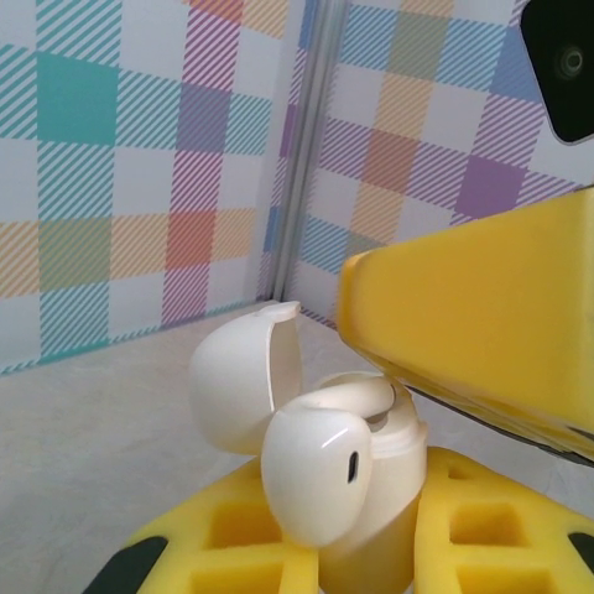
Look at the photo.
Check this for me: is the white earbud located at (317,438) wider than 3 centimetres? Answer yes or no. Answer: No
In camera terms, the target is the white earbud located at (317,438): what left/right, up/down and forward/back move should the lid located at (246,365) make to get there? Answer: Right: 1.0 centimetres / down: 0.8 centimetres / back: 0.8 centimetres
